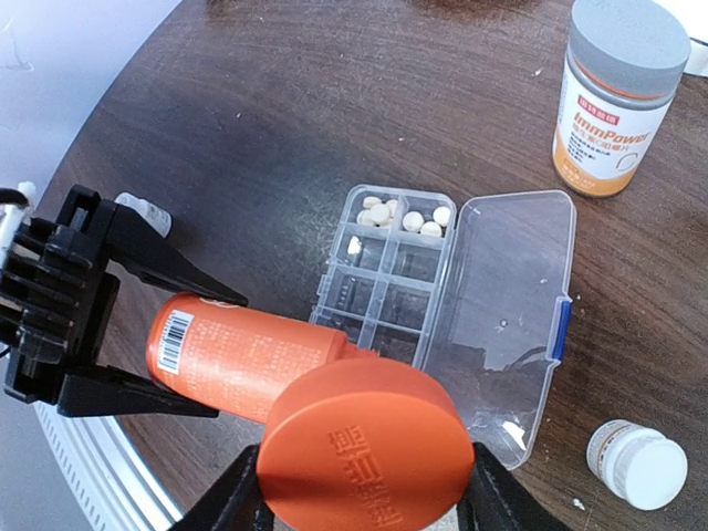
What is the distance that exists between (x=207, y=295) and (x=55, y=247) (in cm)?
10.0

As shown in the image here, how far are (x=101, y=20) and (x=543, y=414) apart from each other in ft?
2.507

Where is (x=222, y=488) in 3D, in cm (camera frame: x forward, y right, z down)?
(6.8, -3.0, 4.9)

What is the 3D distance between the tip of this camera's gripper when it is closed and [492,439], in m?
0.112

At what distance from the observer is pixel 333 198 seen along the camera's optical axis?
248 millimetres

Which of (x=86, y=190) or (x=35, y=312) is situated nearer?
(x=35, y=312)

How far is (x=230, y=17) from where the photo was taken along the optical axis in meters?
0.388

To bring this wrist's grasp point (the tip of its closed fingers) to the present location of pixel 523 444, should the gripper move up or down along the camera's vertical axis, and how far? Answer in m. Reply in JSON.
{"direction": "down", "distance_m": 0.040}

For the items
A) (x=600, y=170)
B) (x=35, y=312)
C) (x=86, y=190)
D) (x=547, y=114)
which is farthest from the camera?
(x=547, y=114)

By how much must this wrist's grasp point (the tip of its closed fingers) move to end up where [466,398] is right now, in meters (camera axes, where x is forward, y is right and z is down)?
(0.092, 0.055, 0.017)

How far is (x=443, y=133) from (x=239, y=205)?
159mm

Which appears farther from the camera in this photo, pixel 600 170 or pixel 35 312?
pixel 600 170

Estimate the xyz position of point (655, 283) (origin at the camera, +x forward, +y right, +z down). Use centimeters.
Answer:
(16.3, 16.4, 1.2)

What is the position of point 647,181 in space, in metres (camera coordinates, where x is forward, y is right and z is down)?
(0.178, 0.176, -0.049)

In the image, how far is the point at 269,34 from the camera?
1.113 feet

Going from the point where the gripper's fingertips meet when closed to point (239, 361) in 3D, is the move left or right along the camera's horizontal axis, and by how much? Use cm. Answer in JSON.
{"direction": "left", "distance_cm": 5.1}

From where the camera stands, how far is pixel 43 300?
0.066m

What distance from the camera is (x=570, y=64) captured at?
0.127 m

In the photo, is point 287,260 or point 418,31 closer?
point 287,260

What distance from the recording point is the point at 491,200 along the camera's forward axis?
21.0 centimetres

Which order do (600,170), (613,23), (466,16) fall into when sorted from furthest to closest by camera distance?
(466,16)
(600,170)
(613,23)

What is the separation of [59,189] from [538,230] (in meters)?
0.603

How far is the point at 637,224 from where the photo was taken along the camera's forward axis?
176 mm

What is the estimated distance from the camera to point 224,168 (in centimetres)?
29.5

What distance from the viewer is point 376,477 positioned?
0.075 m

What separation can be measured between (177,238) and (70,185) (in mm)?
296

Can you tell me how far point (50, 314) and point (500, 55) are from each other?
0.298m
